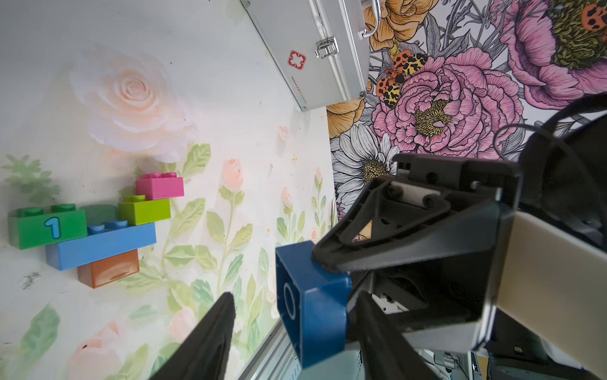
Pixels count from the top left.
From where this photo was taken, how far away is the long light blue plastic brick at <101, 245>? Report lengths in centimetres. 16.9
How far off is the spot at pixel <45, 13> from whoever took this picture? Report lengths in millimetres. 170
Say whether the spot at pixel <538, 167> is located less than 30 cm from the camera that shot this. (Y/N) Y
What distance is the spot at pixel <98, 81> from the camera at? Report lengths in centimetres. 19.7
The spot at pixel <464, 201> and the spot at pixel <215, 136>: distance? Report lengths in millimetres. 297
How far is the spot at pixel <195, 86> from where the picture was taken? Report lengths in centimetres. 28.6
